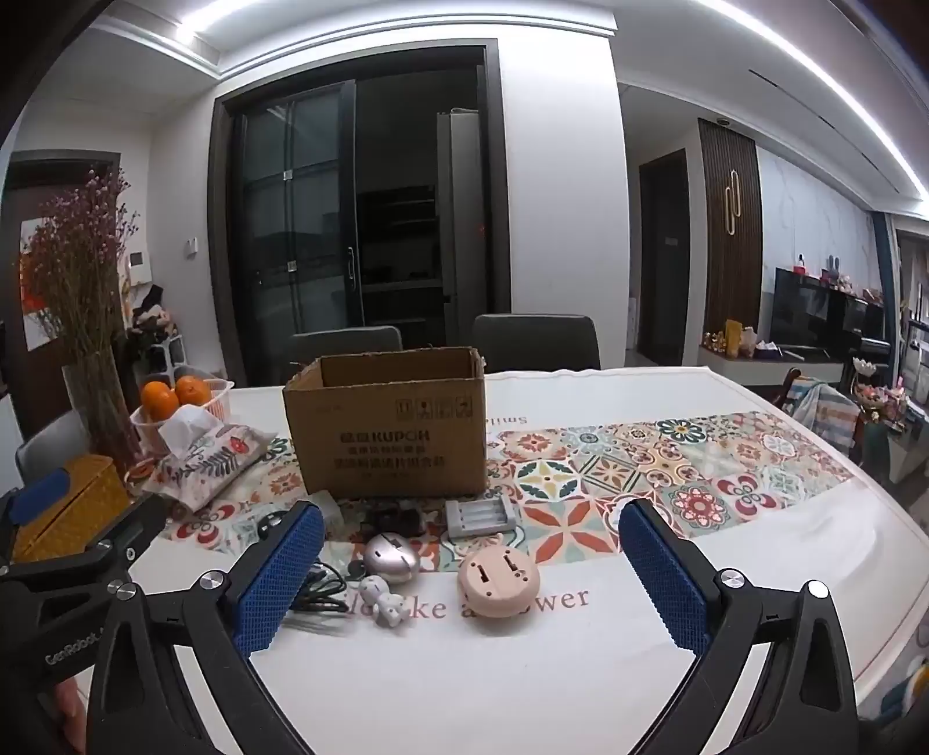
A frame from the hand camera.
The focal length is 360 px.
Give the true size of the grey battery charger along its longest axis. [inches] 3.1 inches.
Would you say the white figurine or the open cardboard box is farther from the camera? The open cardboard box.
Which object, the pink round gadget or the grey battery charger, has more distance to the camera? The grey battery charger.
